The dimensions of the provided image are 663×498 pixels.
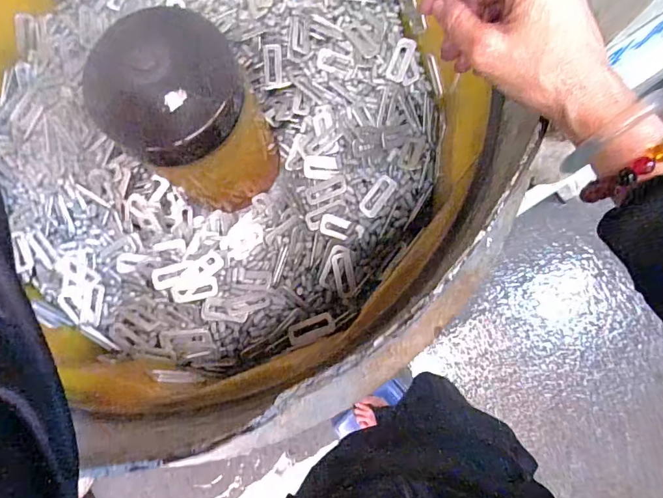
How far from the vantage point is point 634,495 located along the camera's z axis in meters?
1.358

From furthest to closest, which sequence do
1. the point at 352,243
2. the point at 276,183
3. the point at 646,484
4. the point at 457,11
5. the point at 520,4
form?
the point at 646,484 > the point at 276,183 > the point at 352,243 > the point at 457,11 > the point at 520,4

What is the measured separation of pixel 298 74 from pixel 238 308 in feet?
1.157

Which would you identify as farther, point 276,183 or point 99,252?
point 276,183

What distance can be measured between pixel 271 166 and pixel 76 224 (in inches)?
11.32

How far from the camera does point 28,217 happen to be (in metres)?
0.623

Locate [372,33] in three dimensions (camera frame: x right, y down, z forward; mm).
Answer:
(57, -300, 633)

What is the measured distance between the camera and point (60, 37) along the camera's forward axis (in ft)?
2.146

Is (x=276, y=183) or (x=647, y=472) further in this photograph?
(x=647, y=472)

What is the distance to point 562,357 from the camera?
1473mm

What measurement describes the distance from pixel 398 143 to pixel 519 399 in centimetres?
119.3

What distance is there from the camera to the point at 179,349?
575 millimetres

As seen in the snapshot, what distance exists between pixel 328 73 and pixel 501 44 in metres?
0.429

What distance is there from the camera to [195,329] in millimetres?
583

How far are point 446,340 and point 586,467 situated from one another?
601 mm

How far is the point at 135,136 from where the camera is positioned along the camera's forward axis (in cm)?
46.8

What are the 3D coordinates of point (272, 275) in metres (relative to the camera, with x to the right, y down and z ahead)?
(-0.078, 0.035, 0.584)

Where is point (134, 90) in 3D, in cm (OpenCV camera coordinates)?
(-19.9, -15.9, 45.3)

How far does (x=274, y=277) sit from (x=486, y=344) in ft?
3.694

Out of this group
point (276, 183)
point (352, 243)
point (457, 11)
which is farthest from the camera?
point (276, 183)

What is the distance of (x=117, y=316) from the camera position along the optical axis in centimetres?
60.1

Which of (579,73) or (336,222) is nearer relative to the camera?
(579,73)

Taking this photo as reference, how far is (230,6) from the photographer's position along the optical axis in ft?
2.170
